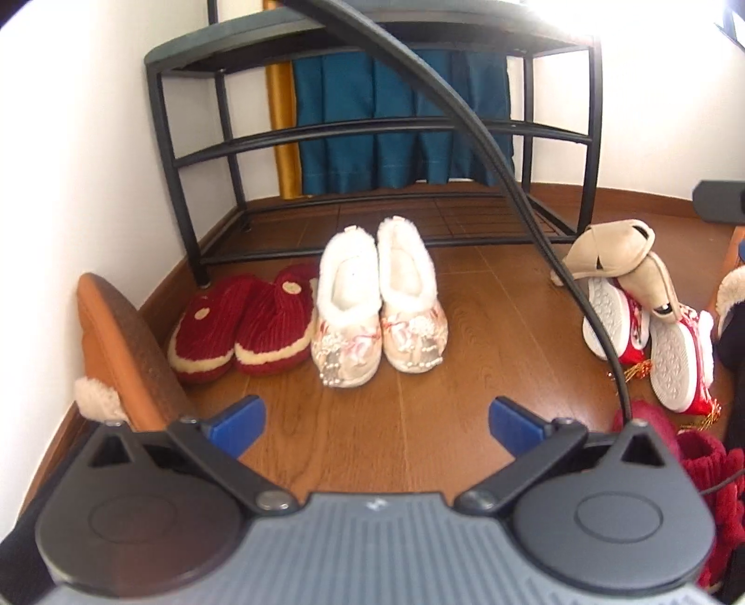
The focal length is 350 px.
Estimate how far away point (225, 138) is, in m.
0.743
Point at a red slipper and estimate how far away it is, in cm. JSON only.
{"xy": [200, 347], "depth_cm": 41.6}
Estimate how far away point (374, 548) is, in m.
0.046
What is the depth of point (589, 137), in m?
0.480
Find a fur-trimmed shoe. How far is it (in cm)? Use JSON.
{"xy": [415, 322], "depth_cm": 41.4}
